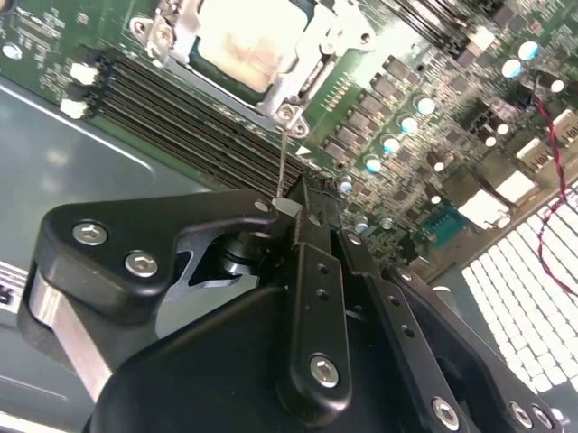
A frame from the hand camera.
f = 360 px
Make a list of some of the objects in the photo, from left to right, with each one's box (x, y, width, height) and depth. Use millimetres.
green motherboard: [0, 0, 578, 259]; 184 mm
black memory slot: [101, 59, 204, 138]; 191 mm
silver capacitor: [339, 175, 14, 19]; 208 mm
silver capacitor: [354, 215, 14, 19]; 225 mm
silver capacitor: [380, 217, 13, 13]; 230 mm
red wire: [535, 97, 43, 199]; 170 mm

